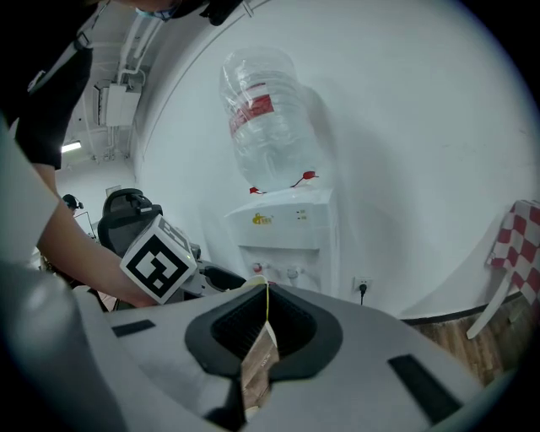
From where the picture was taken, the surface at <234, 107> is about 10.7 inches away.
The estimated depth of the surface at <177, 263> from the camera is 4.3 inches.
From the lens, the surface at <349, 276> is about 19.0 inches away.
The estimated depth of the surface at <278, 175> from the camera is 12.6 inches.
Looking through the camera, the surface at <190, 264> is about 4.5 inches away.
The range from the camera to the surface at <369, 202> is 14.6 inches.
